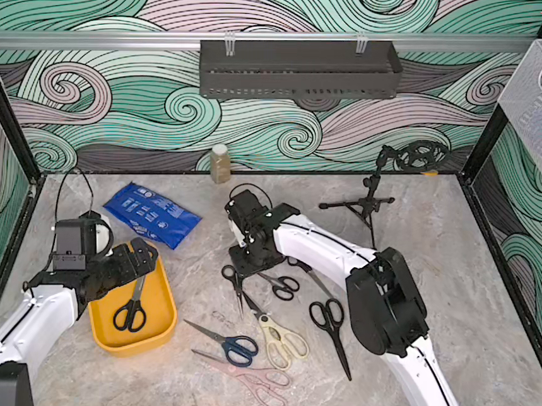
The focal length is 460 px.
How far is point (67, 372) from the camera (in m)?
0.89
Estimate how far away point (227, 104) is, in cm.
111.8
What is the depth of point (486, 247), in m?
1.09
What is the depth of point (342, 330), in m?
0.95
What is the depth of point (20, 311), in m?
0.56
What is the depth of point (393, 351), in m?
0.63
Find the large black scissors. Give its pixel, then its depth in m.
(321, 314), 0.969 m
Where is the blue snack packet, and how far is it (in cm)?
(153, 216), 110.6 cm
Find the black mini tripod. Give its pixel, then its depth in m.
(367, 205), 1.076 m
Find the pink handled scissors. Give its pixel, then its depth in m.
(267, 384), 0.871 m
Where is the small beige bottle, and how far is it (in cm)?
(219, 161), 115.7 cm
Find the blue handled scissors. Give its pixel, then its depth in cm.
(239, 350), 91.2 cm
